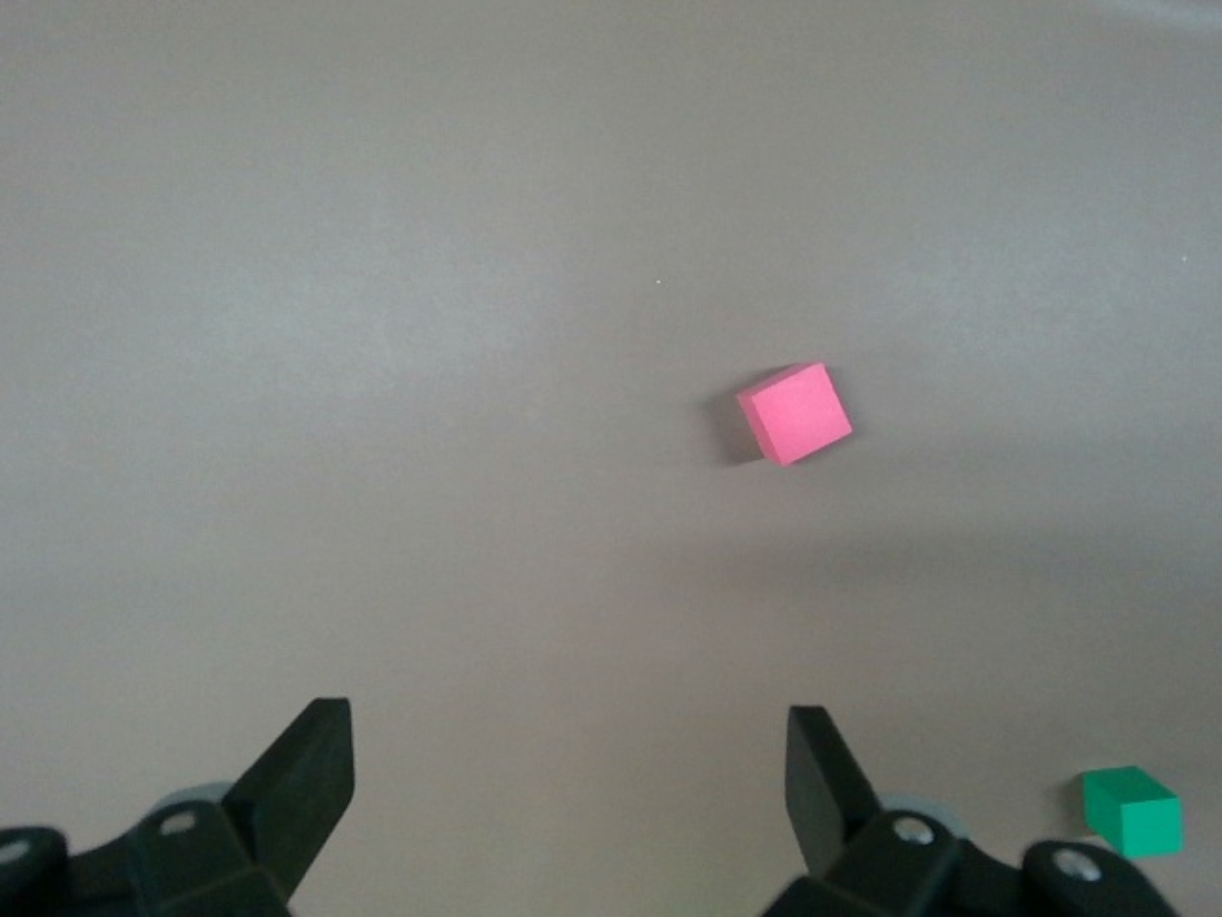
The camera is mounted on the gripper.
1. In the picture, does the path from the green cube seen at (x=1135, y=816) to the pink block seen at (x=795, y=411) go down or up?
up
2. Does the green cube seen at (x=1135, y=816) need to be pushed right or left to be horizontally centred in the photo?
left
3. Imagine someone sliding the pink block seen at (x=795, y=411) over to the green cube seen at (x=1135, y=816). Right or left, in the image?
right
